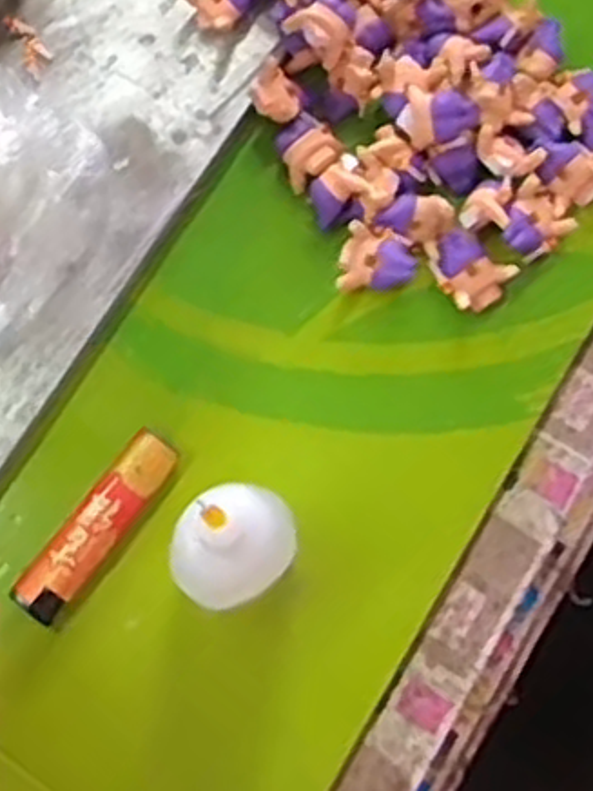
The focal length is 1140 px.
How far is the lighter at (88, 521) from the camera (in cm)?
43.5
